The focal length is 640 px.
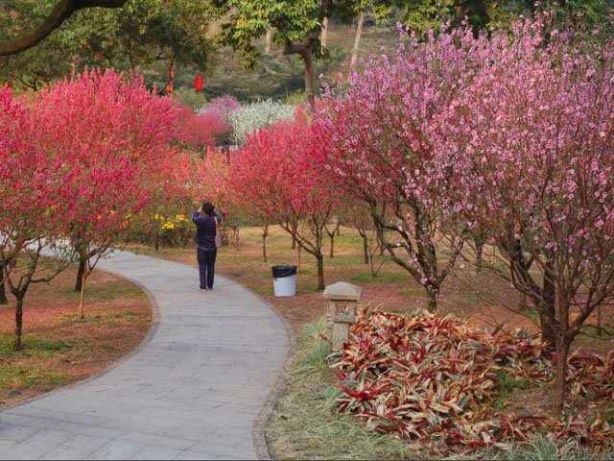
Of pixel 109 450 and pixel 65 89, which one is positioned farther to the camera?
pixel 65 89

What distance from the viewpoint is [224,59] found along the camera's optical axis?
52.4 meters

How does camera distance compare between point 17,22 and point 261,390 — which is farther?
point 17,22

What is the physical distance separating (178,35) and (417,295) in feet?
60.6

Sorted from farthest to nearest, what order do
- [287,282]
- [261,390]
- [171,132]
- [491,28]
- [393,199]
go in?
[171,132], [287,282], [393,199], [491,28], [261,390]

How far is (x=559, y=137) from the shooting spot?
513cm

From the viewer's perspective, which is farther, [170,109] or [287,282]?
[170,109]

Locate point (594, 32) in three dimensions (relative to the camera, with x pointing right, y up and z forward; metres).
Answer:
(2.87, 1.98, 6.41)

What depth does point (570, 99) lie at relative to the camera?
5.56m

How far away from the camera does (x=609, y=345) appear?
29.7 feet

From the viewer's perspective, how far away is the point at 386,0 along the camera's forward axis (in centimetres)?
2064

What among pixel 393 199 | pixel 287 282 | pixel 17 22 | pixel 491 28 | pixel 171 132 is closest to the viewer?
pixel 491 28

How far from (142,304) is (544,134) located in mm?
8945

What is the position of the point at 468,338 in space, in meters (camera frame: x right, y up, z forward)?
(1.95, -1.31, 7.75)

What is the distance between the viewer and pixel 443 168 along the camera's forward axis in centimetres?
691

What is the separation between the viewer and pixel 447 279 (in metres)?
11.5

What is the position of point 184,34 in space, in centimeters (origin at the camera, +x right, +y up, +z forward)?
(-513, 823, 2688)

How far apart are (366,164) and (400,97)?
3.72 feet

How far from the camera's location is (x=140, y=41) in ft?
87.9

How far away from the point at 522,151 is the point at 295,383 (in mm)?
3625

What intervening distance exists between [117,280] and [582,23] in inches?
476

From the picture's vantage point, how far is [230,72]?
49250 millimetres

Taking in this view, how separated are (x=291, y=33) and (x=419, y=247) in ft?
38.9
